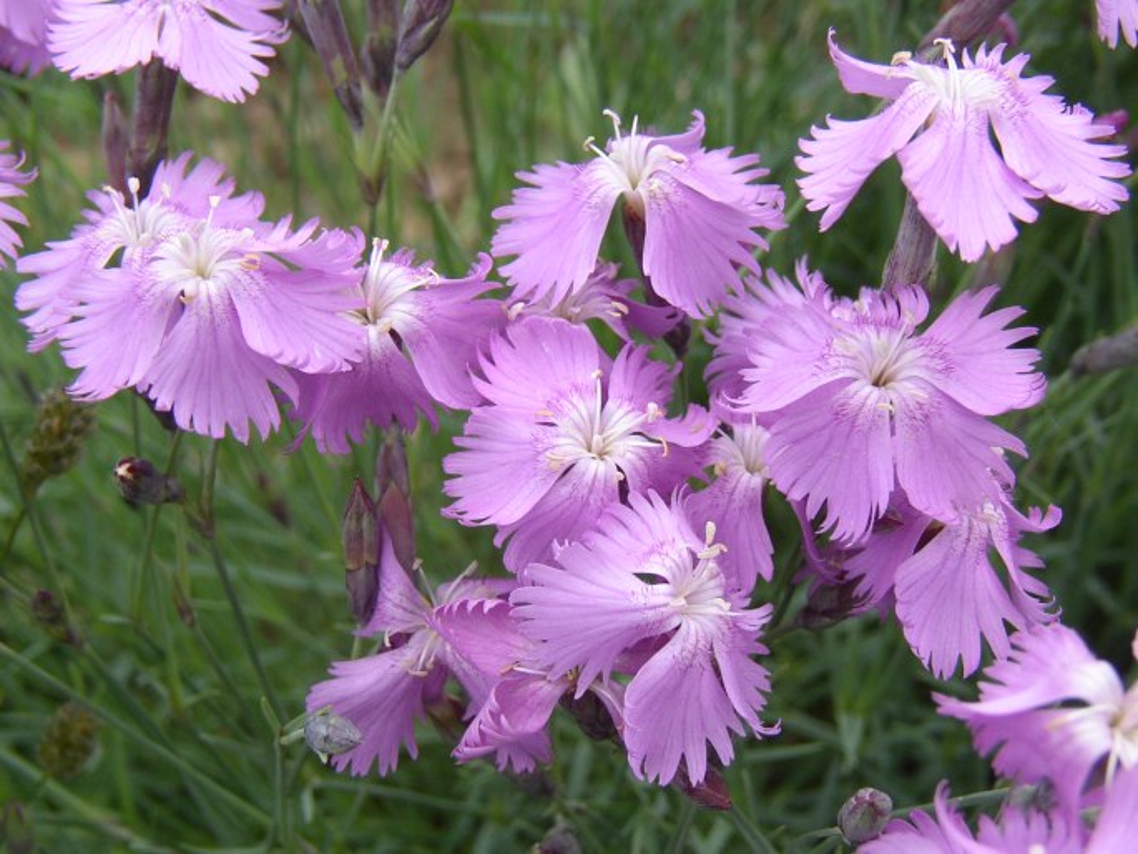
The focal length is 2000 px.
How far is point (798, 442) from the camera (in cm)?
19.2
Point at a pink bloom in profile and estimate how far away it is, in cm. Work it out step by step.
Position in the image: (964, 147)
Opposite edges: (804, 140), (1127, 166)
Size in pixels = √((1127 - 804)² + (166 - 140)²) = 324 px
Actual size ≈ 3.2 cm
Distance from the camera = focal length · actual size / size in pixels = 2000 · 3.2 / 324 = 19.8 cm
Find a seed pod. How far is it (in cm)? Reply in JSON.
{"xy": [68, 741], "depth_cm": 25.0}
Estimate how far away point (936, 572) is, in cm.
19.6
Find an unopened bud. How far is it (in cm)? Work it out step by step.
Position in the image: (361, 554)
Opposite edges: (358, 479), (361, 623)
Size in pixels = √((361 - 358)² + (623 - 479)²) = 144 px
Actual size ≈ 1.5 cm
Distance from the camera = focal length · actual size / size in pixels = 2000 · 1.5 / 144 = 20.8 cm
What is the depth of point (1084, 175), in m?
0.198
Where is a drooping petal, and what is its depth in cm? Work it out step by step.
Position in the image: (966, 183)
Opposite edges: (932, 123), (999, 246)
Size in pixels = √((999 - 932)² + (246 - 123)²) = 140 px
Actual size ≈ 1.4 cm
Distance from the camera = focal length · actual size / size in pixels = 2000 · 1.4 / 140 = 20.0 cm
